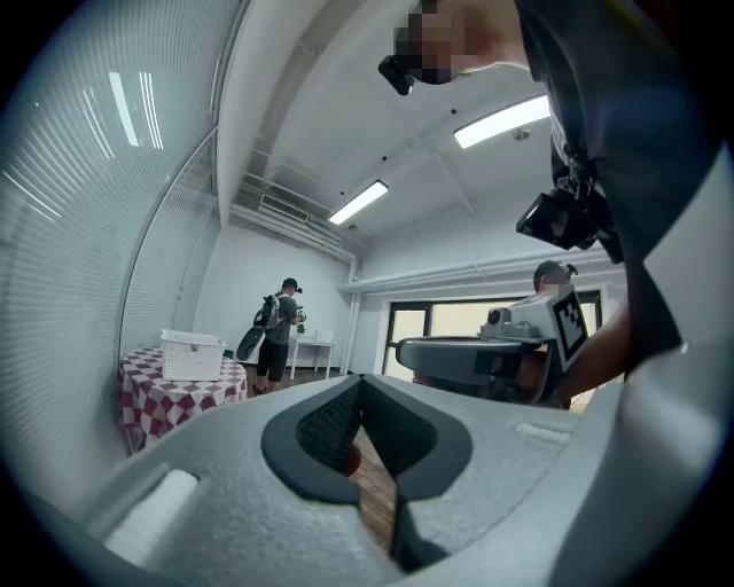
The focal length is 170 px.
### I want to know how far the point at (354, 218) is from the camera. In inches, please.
134.8 in

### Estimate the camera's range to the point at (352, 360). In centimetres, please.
375.8 cm

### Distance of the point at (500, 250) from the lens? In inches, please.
80.3 in

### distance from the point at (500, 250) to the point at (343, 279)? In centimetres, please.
328.4 cm

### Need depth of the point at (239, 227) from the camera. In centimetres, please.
277.9 cm

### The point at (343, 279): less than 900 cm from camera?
Yes

